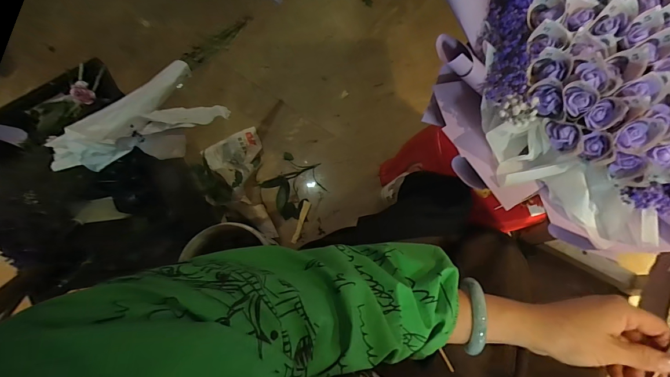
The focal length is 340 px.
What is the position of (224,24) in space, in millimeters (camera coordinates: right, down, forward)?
(-451, -667, 1367)

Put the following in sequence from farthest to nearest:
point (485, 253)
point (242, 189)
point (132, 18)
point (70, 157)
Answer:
point (132, 18), point (242, 189), point (70, 157), point (485, 253)

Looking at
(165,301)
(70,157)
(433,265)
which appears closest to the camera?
(165,301)

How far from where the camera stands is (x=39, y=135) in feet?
2.826

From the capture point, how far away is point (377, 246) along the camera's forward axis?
1.090 ft

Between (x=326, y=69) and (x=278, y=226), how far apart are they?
0.608 meters

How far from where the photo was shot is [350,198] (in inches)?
47.34

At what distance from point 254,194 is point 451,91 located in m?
0.791

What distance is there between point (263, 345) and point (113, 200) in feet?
2.562

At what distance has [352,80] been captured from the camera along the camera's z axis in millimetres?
1269

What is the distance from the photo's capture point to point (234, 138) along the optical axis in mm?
1221

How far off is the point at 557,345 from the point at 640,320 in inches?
3.07

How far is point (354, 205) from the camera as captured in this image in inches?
47.15

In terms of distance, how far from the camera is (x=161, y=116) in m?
0.730

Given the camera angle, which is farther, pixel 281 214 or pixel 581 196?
pixel 281 214

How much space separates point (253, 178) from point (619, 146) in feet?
3.241

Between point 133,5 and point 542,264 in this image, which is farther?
point 133,5

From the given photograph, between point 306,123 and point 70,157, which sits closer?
point 70,157

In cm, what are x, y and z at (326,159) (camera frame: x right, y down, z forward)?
(-3.0, -10.5, 120.8)

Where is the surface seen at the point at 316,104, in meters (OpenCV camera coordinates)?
(-0.067, -0.309, 1.244)

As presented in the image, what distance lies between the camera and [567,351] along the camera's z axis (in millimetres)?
285

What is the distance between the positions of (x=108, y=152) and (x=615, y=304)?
0.833 metres

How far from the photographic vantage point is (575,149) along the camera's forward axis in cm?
42.5
